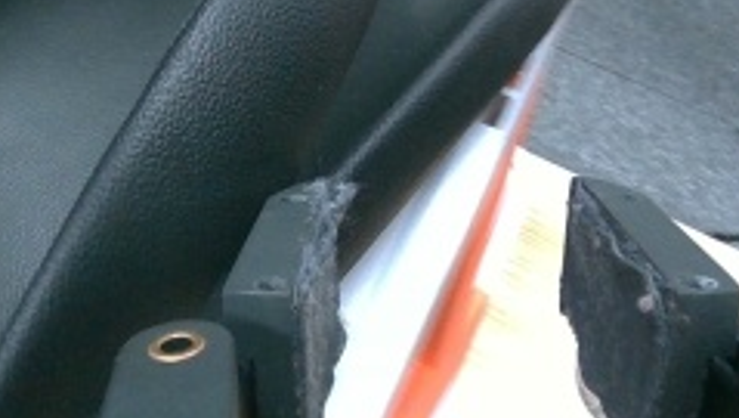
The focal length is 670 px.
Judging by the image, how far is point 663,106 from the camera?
1.154m

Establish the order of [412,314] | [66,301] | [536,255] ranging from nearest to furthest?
[66,301] → [412,314] → [536,255]

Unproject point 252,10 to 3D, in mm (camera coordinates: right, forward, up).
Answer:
(-20, 118, 35)

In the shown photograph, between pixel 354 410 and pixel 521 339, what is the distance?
0.712ft

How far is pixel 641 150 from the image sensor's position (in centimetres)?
111.2

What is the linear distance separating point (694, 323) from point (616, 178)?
108.4 cm

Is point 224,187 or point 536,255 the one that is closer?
point 224,187

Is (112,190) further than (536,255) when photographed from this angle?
No

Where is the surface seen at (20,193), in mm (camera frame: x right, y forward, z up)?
(-78, 154, 4)

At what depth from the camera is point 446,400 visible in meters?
0.286

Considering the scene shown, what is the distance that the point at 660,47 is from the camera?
1.225 meters

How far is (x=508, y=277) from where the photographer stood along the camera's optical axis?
0.315 meters

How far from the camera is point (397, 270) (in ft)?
0.408

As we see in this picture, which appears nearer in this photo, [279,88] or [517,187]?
[279,88]

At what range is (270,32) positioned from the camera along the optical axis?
0.124 metres

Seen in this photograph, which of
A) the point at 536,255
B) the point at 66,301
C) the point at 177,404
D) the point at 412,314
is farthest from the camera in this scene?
the point at 536,255

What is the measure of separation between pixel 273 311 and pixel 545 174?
0.954 feet

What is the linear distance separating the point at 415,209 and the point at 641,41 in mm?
1248

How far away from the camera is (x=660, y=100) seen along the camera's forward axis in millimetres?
1163

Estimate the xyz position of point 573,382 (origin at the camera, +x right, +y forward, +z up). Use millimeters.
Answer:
(88, 288, -75)

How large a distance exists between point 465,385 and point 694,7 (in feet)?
4.064

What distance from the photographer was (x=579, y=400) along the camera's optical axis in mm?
284

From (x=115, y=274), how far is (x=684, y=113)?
1.209 metres
